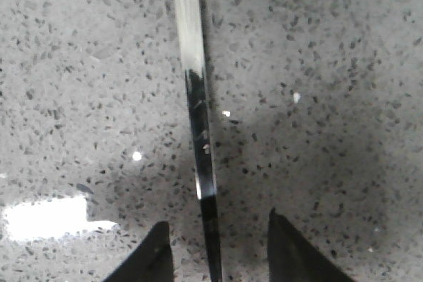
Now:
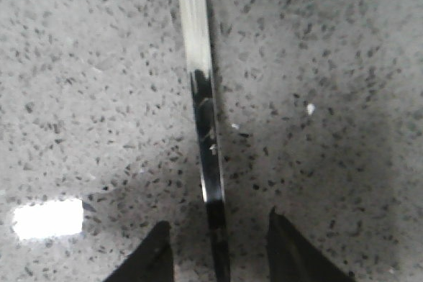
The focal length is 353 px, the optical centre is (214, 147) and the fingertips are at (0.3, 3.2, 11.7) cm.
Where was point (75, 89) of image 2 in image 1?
[74, 77]
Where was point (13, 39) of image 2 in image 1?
[14, 28]
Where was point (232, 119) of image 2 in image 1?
[222, 106]
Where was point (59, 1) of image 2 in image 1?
out of view
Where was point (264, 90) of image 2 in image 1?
[253, 79]
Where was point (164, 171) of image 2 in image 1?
[158, 156]
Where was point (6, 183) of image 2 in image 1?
[7, 167]
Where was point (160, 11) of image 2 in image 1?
[155, 2]
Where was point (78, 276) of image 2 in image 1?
[77, 255]
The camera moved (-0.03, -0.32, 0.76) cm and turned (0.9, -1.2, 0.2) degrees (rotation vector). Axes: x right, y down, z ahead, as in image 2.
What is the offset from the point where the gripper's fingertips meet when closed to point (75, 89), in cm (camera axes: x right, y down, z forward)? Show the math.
In image 1: (74, 77)
Lens distortion: small
Without the rotation = (74, 77) rotated by (-0.9, 1.2, -0.2) degrees = (83, 84)
Parallax in x = 83 - 75 = 8 px, too small to triangulate
Estimated depth ≈ 12.3 cm
Right of the camera = (x - centre x) · depth / focal length = (75 - 214) · 12.3 / 353 = -4.8 cm
Down from the camera = (y - centre y) · depth / focal length = (89 - 147) · 12.3 / 353 = -2.0 cm
Offset = (right, down, depth) - fingertips = (-4.8, -2.0, 12.3) - (0.3, 3.2, 11.7) = (-5.1, -5.2, 0.6) cm
Would the fingertips close on that exact spot? no
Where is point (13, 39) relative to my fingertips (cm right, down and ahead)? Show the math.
In image 1: (14, 28)
Lens distortion: small
Without the rotation = (14, 28) rotated by (-0.9, 1.2, -0.2) degrees = (24, 36)
Parallax in x = 24 - 13 = 11 px
Pixels from centre = 24 - 214 = -190 px
Depth = (focal length · move right - pixels from centre · move ahead) / parallax = (353 · (-0.03) - (-190) · 0.76) / 11 = (-10.59 - (-144.4)) / 11 = 133.81 / 11 = 12.2 cm
Right of the camera = (x - centre x) · depth / focal length = (13 - 214) · 12.2 / 353 = -6.9 cm
Down from the camera = (y - centre y) · depth / focal length = (39 - 147) · 12.2 / 353 = -3.7 cm
Offset = (right, down, depth) - fingertips = (-6.9, -3.7, 12.2) - (0.3, 3.2, 11.7) = (-7.2, -6.9, 0.5) cm
Would the fingertips close on that exact spot? no
